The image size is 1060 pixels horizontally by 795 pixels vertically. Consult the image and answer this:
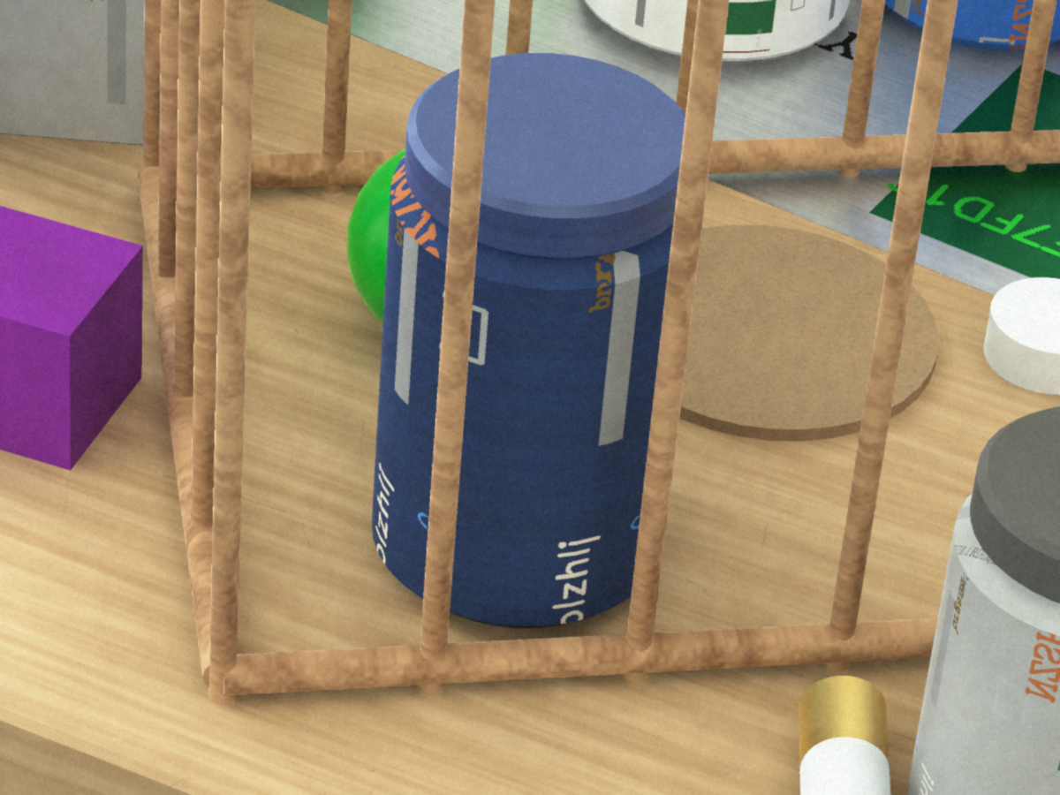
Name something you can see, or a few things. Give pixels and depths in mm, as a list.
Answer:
- battery (844, 738): 881 mm
- coaster (791, 336): 1032 mm

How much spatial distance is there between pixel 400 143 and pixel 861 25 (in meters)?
0.139

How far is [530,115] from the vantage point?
884 mm

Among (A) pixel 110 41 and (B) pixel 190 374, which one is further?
(A) pixel 110 41

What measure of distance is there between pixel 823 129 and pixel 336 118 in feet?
0.506

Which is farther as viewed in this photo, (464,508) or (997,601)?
(464,508)

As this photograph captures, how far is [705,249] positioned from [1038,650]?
10.48 inches

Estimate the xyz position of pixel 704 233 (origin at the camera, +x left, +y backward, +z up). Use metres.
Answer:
(-0.049, -1.068, 0.046)

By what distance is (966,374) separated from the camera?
1031mm

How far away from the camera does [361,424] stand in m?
0.995

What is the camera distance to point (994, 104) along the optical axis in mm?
1139

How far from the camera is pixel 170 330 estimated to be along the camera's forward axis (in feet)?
3.292

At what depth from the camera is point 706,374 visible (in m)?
1.016

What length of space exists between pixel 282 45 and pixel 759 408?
219 mm

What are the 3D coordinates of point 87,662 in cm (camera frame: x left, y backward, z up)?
(10.7, -91.5, -6.4)

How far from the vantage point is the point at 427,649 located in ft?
2.972

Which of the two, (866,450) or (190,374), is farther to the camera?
(190,374)

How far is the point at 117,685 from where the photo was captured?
90.9 centimetres
